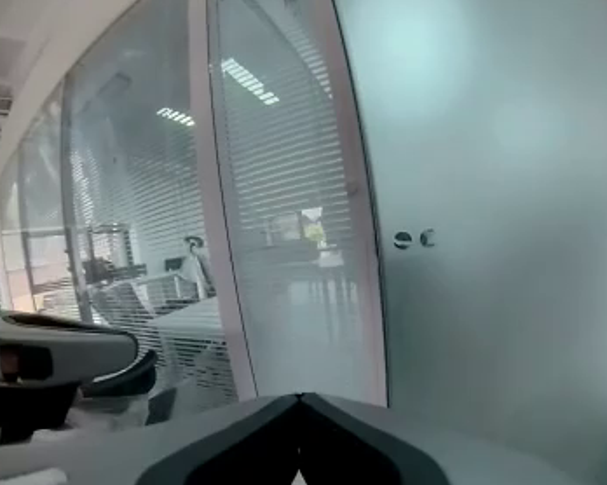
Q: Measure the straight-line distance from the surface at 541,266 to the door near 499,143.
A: I'd say 11.8in.
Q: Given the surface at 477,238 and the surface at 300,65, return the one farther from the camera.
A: The farther one is the surface at 300,65.
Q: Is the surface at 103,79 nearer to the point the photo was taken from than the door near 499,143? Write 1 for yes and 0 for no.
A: 0
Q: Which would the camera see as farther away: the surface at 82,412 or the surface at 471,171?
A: The surface at 471,171 sits farther back.
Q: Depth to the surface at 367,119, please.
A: It's about 24.6in away.
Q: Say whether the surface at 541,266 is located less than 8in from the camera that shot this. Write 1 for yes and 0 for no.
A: 0
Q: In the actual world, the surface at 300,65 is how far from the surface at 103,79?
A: approx 41.7in
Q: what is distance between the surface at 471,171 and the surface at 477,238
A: I'd say 6.0in.
